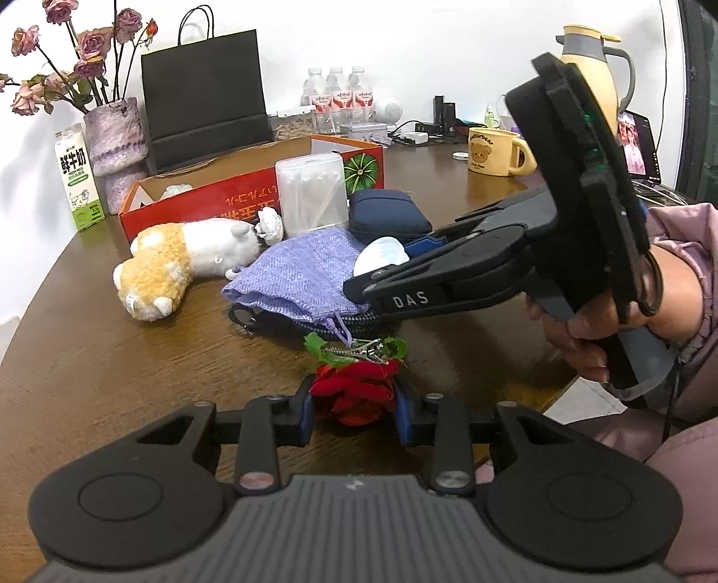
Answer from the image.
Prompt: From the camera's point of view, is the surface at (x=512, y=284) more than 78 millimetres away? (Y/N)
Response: Y.

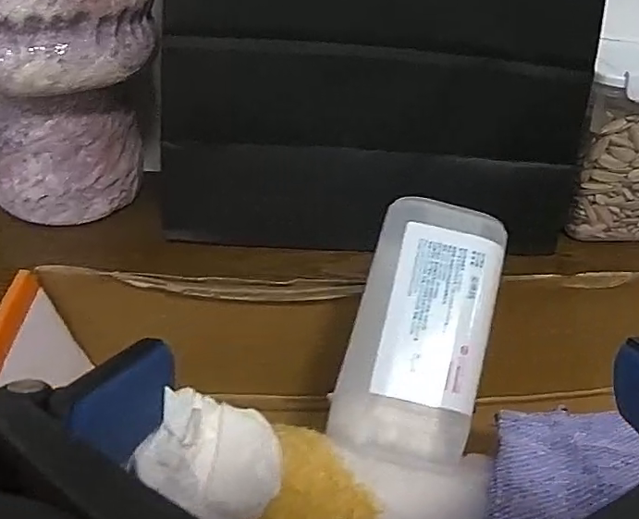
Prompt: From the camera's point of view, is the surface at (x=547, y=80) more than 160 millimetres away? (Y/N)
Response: Y.

